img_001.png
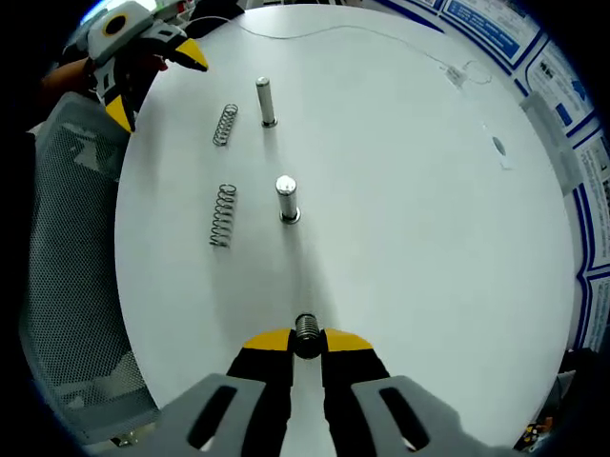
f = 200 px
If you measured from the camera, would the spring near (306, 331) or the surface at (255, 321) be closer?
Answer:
spring near (306, 331)
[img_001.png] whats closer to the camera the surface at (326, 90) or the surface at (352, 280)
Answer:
surface at (352, 280)
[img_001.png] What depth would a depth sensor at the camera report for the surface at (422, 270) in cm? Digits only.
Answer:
16.1
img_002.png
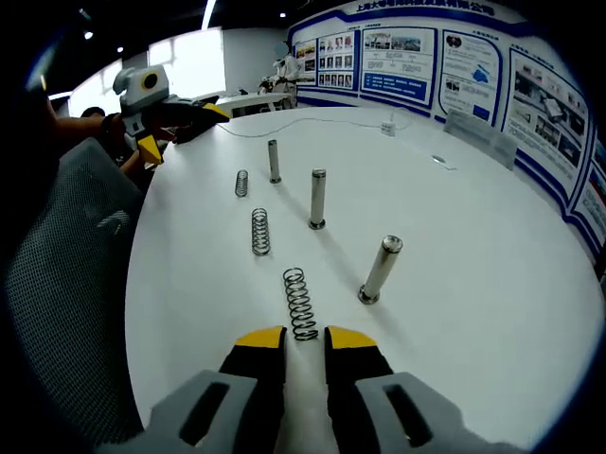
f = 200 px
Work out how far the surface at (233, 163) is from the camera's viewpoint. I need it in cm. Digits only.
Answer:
32.2
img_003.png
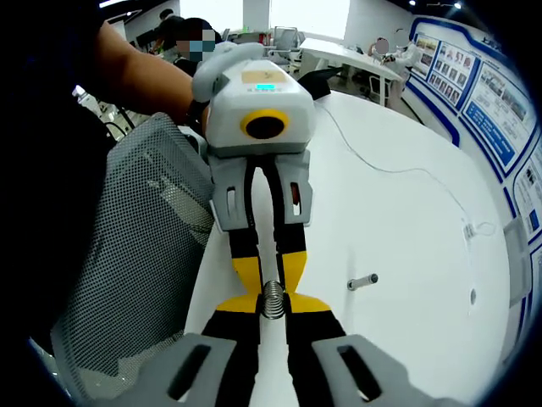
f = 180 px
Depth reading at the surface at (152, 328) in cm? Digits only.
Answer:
16.4
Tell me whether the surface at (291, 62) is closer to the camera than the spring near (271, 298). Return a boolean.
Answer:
False
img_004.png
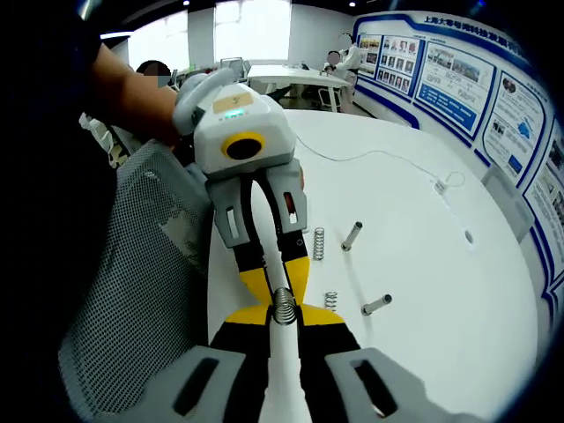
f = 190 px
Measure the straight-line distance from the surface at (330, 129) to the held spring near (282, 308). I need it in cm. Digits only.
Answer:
60.8
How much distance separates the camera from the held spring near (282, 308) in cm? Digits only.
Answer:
11.7
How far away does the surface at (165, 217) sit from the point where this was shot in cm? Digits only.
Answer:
22.5
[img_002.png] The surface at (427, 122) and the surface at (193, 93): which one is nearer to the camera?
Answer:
surface at (427, 122)
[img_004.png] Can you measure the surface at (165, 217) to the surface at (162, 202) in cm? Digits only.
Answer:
2.2
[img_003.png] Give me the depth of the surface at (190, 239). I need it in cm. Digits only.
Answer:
24.7
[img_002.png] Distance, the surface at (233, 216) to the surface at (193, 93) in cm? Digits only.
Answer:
455.6
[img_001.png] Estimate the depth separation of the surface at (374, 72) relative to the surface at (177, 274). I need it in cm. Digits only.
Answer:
6.5
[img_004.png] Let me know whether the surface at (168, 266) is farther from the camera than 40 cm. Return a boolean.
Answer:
False
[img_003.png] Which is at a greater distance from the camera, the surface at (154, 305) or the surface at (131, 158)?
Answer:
surface at (154, 305)
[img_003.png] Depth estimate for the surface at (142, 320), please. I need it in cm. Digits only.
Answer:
15.4
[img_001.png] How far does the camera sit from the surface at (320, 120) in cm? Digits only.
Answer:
18.7
